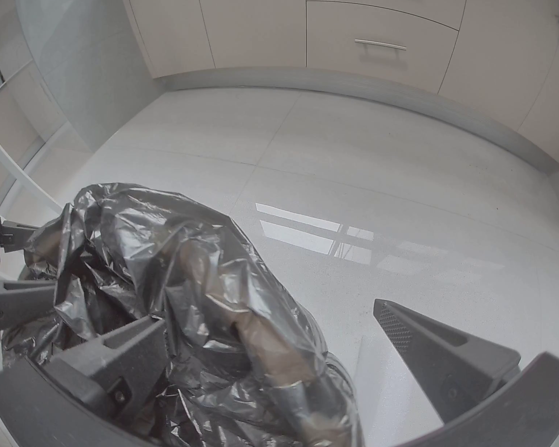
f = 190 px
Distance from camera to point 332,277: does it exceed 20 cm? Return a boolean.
True
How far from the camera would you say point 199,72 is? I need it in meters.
0.640 m.
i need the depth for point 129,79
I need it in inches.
22.7 in.
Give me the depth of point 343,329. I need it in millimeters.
255 mm.
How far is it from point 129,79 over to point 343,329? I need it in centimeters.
117.8 cm.
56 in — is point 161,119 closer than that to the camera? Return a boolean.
True
